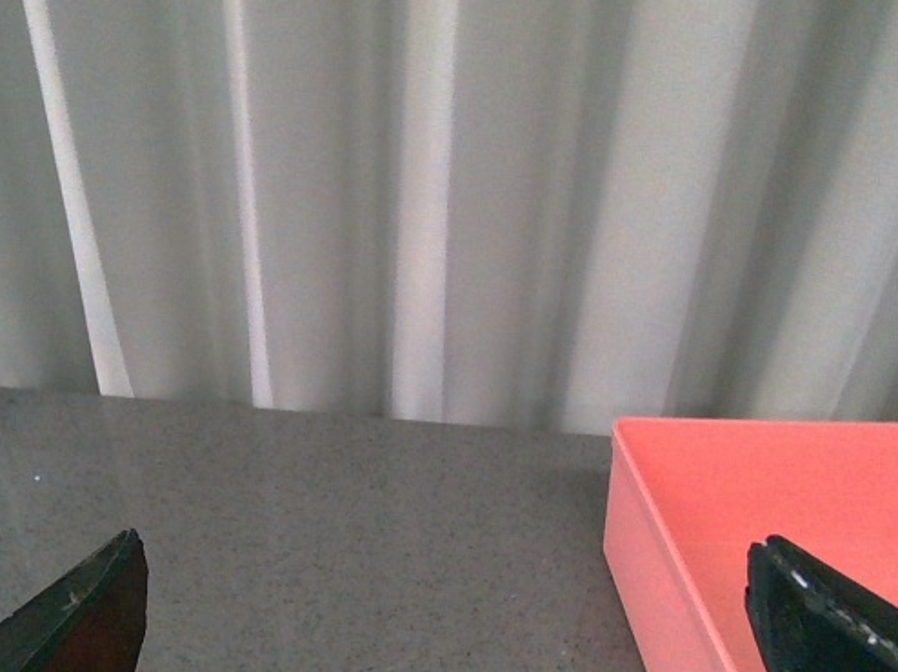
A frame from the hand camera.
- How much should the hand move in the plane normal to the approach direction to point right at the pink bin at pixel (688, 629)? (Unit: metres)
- 0.148 m right, 0.212 m down
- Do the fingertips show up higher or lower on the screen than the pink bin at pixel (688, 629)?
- higher
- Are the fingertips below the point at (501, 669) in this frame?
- no
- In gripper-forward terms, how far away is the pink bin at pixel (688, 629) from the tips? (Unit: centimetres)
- roughly 17.6 cm
